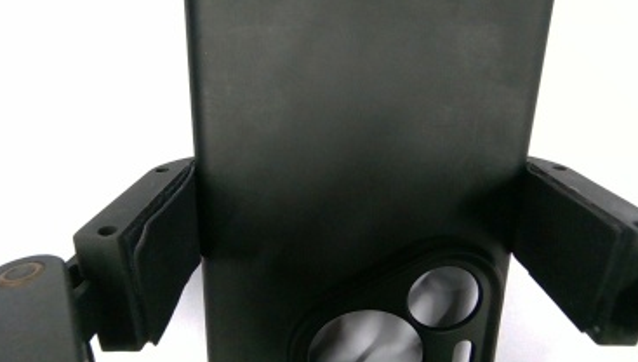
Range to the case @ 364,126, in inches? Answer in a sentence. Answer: The z-distance from the camera to the case @ 364,126 is 3.2 inches.
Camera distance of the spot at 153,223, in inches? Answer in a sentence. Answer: The distance from the camera to the spot at 153,223 is 2.8 inches.
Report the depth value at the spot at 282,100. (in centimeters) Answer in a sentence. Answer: From the viewpoint of this photo, the spot at 282,100 is 7.8 centimeters away.
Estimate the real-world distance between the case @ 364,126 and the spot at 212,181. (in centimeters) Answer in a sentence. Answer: In the real scene, the case @ 364,126 and the spot at 212,181 are separated by 3.5 centimeters, point to point.
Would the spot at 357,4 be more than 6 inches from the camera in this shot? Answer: No.
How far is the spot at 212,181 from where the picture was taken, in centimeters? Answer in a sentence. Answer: The spot at 212,181 lies at roughly 8.4 centimeters from the camera.
